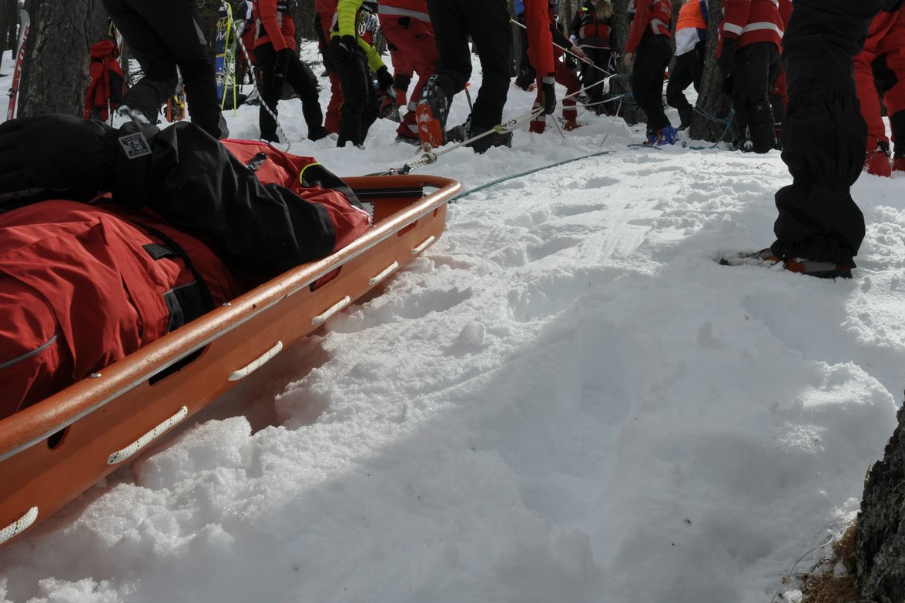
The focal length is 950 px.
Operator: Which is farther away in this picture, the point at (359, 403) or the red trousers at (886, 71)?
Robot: The red trousers at (886, 71).
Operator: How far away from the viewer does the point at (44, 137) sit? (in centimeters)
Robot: 234.1cm.
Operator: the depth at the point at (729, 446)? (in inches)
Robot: 90.4in.
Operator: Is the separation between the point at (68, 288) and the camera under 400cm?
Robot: Yep.
